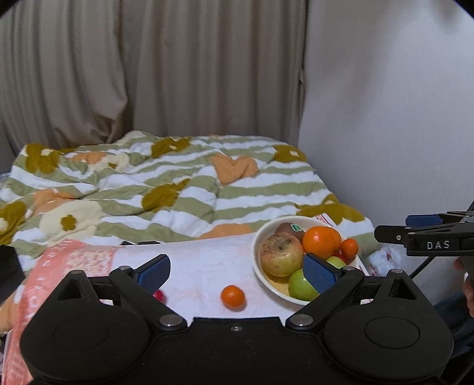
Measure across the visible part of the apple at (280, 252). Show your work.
Physical size ≈ 7.2 cm
Endpoints: (280, 232), (280, 277)
Size in pixels = 277 - 232 = 45 px
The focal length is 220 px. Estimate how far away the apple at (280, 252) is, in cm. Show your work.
Distance = focal length × physical size / size in pixels = 220 × 7.2 / 45 = 35.2 cm
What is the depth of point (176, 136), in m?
1.399
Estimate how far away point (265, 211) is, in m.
0.732
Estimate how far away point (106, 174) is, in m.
0.855
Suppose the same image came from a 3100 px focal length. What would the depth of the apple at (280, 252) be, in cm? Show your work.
Distance = focal length × physical size / size in pixels = 3100 × 7.2 / 45 = 496.0 cm
